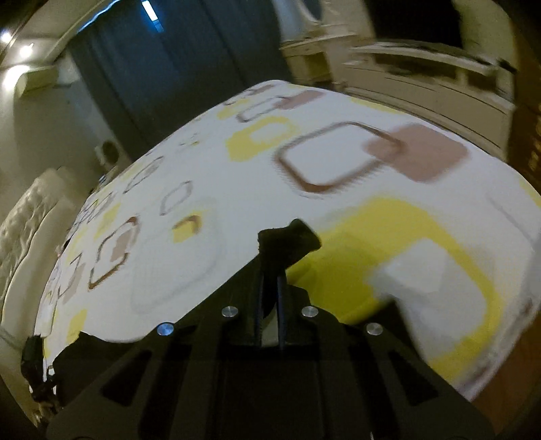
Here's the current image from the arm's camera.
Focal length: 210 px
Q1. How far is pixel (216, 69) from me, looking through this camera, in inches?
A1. about 88 inches

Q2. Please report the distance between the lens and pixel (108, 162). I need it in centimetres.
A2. about 204 centimetres

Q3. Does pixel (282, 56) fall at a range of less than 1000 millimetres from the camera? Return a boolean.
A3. false

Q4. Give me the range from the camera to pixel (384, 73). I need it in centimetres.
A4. about 113 centimetres

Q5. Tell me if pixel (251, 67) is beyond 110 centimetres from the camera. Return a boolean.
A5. true

